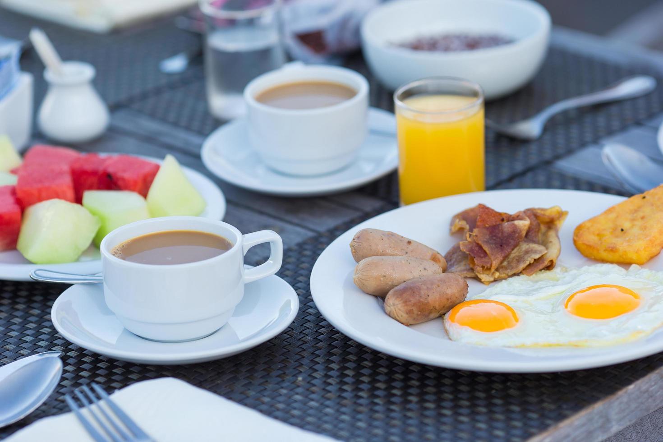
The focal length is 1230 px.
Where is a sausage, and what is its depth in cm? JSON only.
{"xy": [391, 246], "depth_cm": 78.0}
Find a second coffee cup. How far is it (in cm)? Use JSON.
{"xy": [307, 118], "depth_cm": 91.7}
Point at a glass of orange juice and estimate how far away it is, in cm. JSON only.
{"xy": [439, 138], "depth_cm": 87.8}
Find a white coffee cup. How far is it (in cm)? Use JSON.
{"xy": [182, 283], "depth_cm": 71.4}
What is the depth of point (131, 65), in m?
1.230
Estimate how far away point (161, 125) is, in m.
1.079
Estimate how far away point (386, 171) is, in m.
0.939
